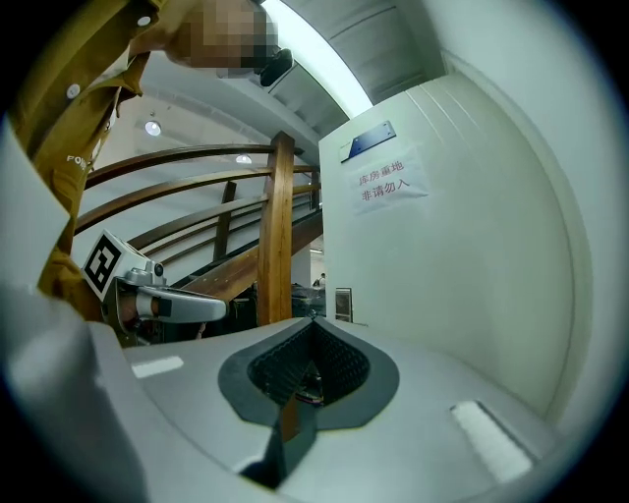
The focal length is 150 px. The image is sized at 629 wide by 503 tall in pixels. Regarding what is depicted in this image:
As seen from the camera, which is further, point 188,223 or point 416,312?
point 188,223

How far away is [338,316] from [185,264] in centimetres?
187.6

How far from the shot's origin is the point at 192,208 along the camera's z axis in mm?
1543

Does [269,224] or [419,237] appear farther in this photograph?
[269,224]

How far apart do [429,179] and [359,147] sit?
0.349 m

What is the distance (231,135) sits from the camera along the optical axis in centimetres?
151.5

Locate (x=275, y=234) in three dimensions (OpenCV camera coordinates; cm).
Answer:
(-22.6, -8.4, 82.1)

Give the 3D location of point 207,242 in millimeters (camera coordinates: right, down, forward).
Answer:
(-1364, -88, 1642)

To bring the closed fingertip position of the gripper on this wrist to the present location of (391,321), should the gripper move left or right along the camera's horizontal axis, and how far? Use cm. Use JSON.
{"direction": "right", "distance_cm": 25.0}

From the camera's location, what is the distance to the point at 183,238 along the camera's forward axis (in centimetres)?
141.1

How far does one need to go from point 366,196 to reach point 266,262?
0.597 meters

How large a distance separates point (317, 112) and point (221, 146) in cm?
85.2

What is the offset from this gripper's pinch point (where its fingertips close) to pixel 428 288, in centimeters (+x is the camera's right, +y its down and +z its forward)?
(33.5, 6.1, 25.5)

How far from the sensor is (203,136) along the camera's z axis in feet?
4.251

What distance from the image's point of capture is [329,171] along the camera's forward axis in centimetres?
68.1

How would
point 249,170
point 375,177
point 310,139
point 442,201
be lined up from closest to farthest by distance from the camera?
point 442,201, point 375,177, point 249,170, point 310,139

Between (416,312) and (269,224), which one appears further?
(269,224)

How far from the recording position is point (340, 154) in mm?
646

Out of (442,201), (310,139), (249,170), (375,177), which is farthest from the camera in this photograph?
(310,139)

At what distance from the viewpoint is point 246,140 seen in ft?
5.449

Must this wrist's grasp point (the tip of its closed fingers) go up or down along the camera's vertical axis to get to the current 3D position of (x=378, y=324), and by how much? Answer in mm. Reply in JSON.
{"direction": "down", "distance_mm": 200}

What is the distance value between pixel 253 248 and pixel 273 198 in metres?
0.321

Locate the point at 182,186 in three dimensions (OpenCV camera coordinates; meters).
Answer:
(-0.618, -0.293, 0.520)

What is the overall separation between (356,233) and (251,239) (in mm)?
1812

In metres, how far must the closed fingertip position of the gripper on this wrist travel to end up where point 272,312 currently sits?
0.716

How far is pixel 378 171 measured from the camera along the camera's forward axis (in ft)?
1.670

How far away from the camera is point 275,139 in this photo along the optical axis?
3.235 feet
